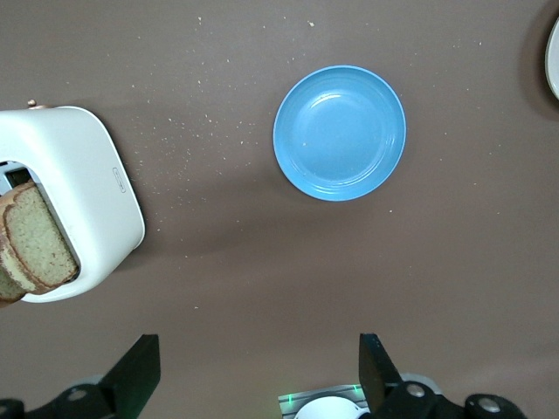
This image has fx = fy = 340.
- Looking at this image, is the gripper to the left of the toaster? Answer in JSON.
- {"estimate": false}
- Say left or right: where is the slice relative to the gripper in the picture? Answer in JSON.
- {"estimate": "left"}
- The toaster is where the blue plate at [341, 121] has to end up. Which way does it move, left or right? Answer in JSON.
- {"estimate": "left"}
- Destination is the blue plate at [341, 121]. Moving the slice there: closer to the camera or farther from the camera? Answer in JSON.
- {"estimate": "farther"}
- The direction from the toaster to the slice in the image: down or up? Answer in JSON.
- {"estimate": "down"}
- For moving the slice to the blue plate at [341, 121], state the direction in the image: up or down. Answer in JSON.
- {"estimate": "up"}
